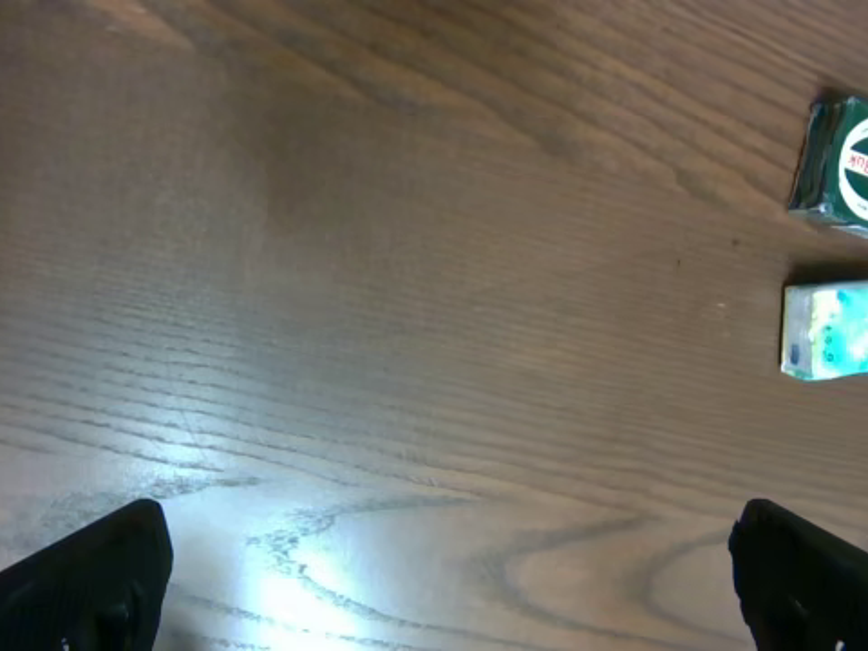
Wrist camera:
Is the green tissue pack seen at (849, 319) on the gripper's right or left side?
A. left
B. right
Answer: B
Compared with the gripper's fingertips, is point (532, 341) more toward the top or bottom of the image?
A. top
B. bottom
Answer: A
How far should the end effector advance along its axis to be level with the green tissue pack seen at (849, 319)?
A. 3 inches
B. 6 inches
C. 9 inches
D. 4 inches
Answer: C
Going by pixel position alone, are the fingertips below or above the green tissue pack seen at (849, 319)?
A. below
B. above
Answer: A
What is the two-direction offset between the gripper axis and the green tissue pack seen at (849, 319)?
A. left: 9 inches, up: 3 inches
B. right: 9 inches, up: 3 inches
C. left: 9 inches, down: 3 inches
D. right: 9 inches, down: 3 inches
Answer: D
